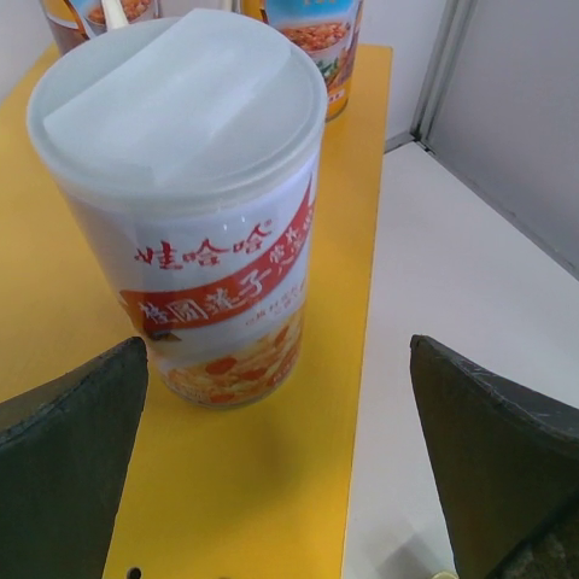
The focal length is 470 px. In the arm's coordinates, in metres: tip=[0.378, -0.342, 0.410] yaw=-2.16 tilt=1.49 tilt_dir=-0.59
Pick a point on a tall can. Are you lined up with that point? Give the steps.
Tall can: pixel (322, 27)
Spot straight below the gripper: (277, 348)
Gap right in the image ~ 0.022 m
Gap up in the image ~ 0.171 m
Image right, in the arm's axes = (cos(yaw), sin(yaw)) = (cos(-2.16), sin(-2.16)) = (-0.556, -0.831)
Image up, in the arm's axes = (-sin(yaw), cos(yaw)) = (0.831, -0.556)
Move = gap right * image right + gap up * image up = 0.022 * (-0.556, -0.831) + 0.171 * (0.831, -0.556) = (0.130, -0.113) m
Target = tip + move = (0.378, -0.342) + (0.130, -0.113) = (0.508, -0.455) m
Distance to move = sqrt(0.130**2 + (-0.113)**2) = 0.172 m
Lined up (within 0.02 m)? 0.172 >= 0.02, so no
